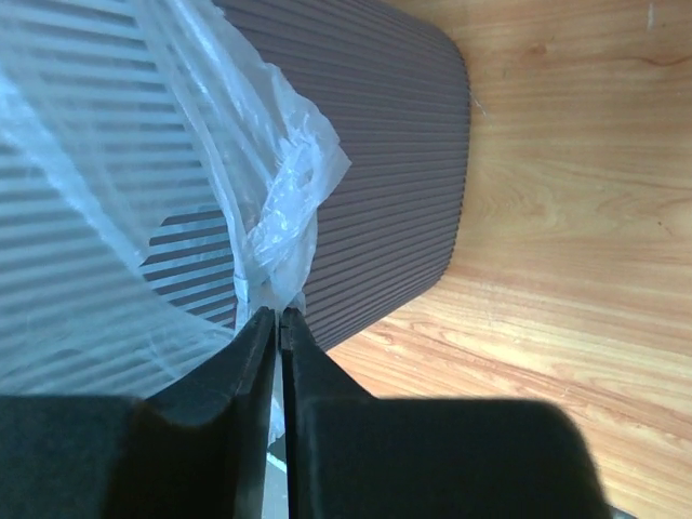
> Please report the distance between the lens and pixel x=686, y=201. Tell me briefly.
Pixel x=686, y=201 appears at a camera distance of 10 inches.
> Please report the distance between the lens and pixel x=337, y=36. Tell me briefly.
Pixel x=337, y=36 appears at a camera distance of 8 inches.
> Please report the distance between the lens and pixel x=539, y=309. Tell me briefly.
Pixel x=539, y=309 appears at a camera distance of 12 inches.
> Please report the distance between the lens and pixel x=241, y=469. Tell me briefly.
Pixel x=241, y=469 appears at a camera distance of 3 inches.
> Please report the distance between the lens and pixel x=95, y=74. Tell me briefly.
Pixel x=95, y=74 appears at a camera distance of 5 inches.
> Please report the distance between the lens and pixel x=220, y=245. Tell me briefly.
Pixel x=220, y=245 appears at a camera distance of 6 inches.
